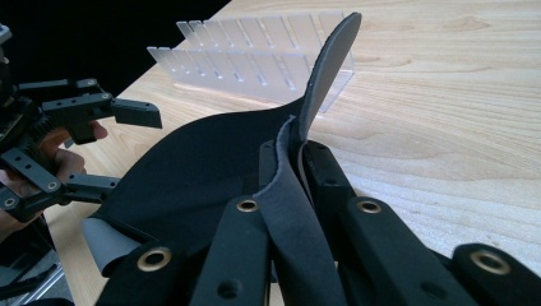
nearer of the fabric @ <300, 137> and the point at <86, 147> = fabric @ <300, 137>
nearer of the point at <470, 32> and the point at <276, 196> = point at <276, 196>
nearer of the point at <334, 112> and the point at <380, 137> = point at <380, 137>
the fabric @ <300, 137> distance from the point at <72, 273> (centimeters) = 30
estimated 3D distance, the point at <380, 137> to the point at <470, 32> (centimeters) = 15
